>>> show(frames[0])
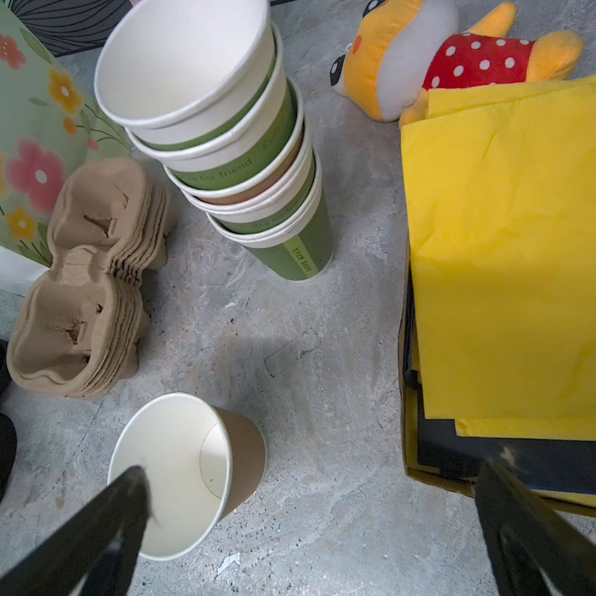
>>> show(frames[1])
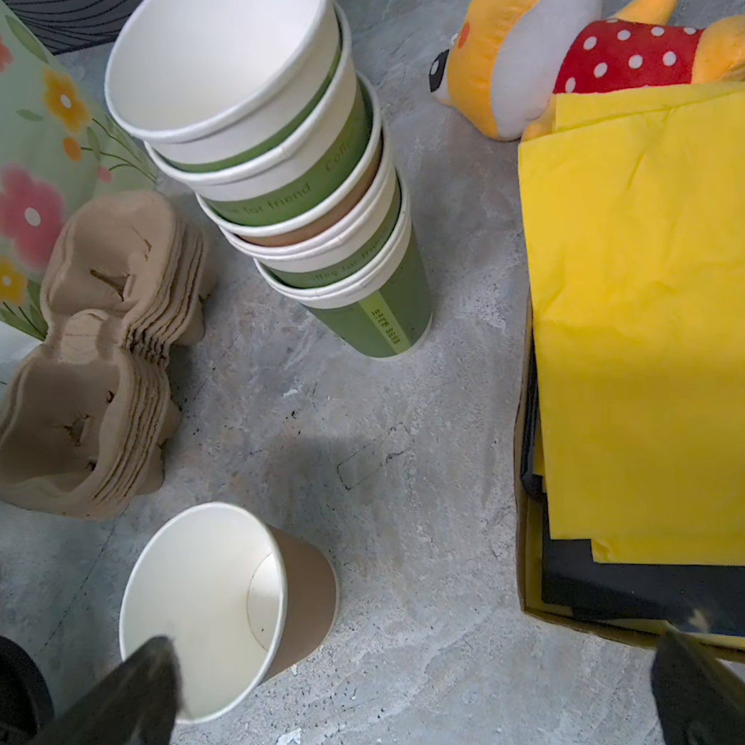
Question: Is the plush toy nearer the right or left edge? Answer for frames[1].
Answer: right

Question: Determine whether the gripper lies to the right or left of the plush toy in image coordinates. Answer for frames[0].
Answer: left

